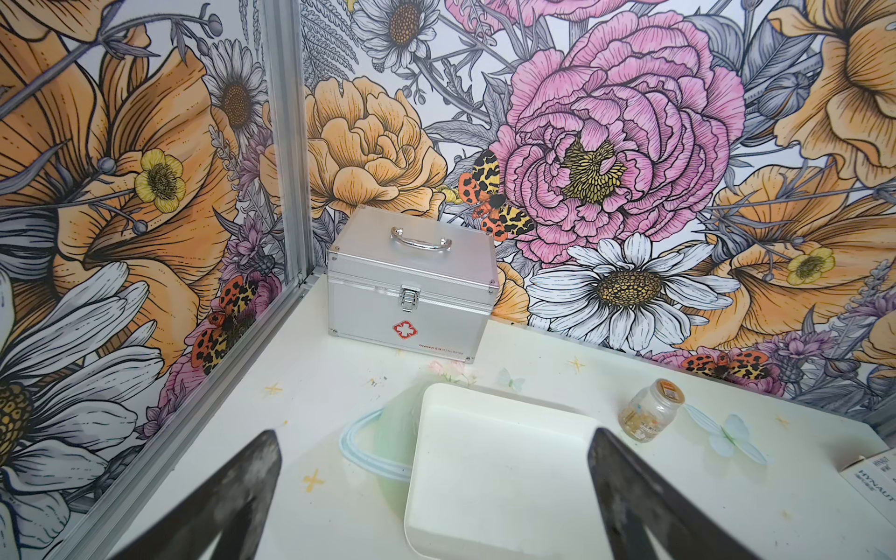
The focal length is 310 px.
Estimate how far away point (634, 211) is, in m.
0.510
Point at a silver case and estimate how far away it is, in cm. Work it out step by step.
Position in the image: (378, 269)
Endpoints: (328, 266), (495, 300)
Apparent size = √((495 − 328)² + (300 − 266)²) = 170 px
Actual size ≈ 24.9 cm
Distance = focal length × actual size / apparent size = 310 × 24.9 / 170 = 45.4 cm
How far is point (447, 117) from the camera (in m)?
0.492
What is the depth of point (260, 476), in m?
0.085
